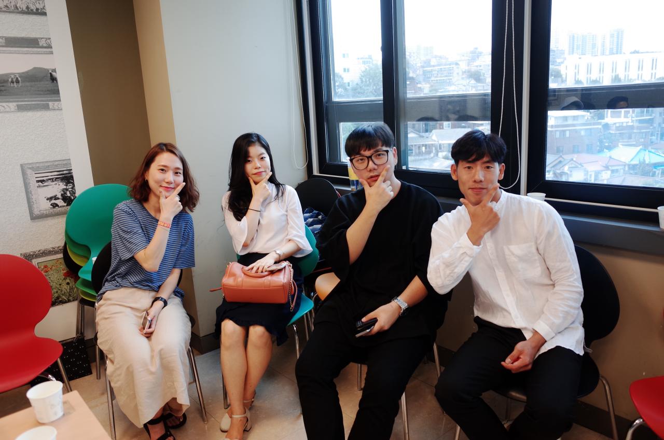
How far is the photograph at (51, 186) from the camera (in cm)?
274.0
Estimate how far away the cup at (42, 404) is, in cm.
117.2
